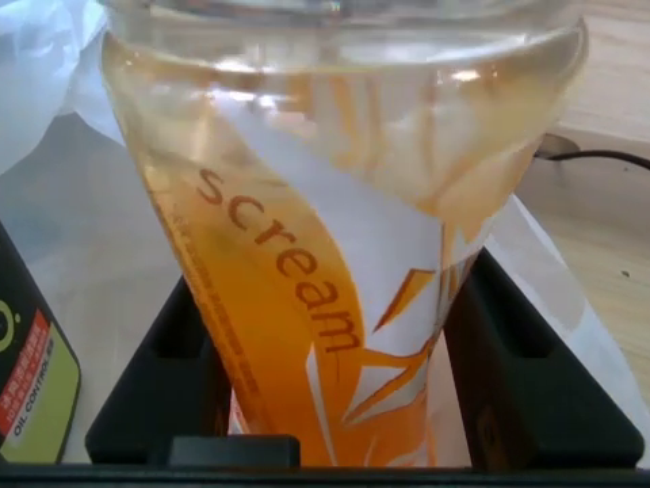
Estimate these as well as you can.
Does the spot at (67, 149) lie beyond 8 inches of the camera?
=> yes
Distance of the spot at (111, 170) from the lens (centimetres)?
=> Approximately 27.7 centimetres.
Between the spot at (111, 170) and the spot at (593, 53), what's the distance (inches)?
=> They're about 15.1 inches apart.
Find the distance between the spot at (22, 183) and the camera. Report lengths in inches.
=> I'd say 10.5 inches.
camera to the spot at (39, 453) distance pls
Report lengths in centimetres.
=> That's 14.4 centimetres.
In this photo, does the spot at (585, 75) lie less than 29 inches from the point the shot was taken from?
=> yes
